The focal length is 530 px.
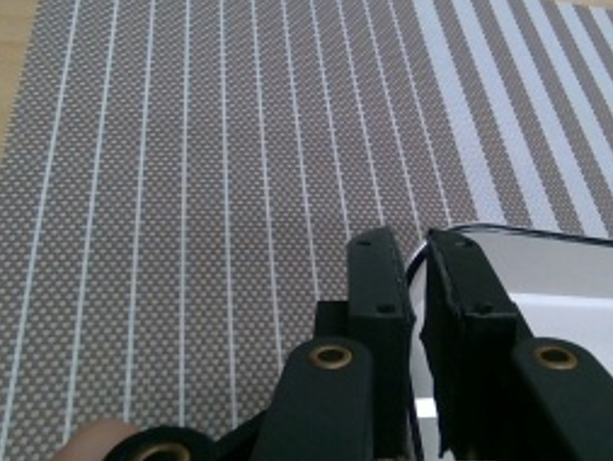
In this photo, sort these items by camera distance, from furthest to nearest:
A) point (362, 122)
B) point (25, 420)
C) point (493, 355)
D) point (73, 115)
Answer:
point (362, 122)
point (73, 115)
point (25, 420)
point (493, 355)

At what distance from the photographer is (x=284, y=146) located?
0.603 feet

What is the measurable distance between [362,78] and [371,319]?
153 millimetres

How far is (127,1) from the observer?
8.09 inches

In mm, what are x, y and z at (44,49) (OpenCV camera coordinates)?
(-86, -60, 185)

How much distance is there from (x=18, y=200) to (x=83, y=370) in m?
0.05

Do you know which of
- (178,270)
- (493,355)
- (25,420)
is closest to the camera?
(493,355)

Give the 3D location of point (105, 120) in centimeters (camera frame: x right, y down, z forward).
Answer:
(-6.3, -3.5, 17.5)

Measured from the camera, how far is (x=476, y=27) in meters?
0.25

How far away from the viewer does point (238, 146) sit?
0.18 metres

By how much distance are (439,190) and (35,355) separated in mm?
133

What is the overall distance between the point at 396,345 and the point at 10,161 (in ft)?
0.44

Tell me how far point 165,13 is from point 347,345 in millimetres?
175

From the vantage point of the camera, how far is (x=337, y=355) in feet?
0.24

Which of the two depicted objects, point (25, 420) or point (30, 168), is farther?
point (30, 168)

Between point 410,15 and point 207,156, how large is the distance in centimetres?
12.6

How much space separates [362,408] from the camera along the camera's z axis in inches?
2.38

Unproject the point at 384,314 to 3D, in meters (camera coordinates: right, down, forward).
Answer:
(0.012, 0.012, 0.077)

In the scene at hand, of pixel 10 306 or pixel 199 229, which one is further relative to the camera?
pixel 199 229

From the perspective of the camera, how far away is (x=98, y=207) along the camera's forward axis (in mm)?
158

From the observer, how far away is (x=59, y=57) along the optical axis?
0.18 m

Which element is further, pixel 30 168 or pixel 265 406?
pixel 30 168

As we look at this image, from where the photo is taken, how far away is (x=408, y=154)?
0.19m
